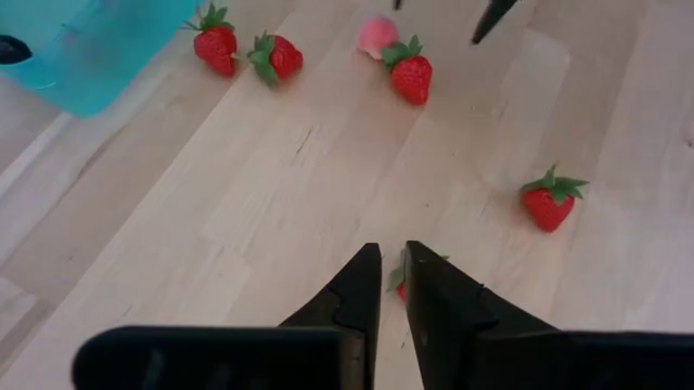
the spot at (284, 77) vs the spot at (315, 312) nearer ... The spot at (315, 312).
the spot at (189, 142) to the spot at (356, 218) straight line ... 13 cm.
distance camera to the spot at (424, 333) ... 8 cm.
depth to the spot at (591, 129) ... 29 cm.
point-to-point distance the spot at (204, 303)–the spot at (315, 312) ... 19 cm.
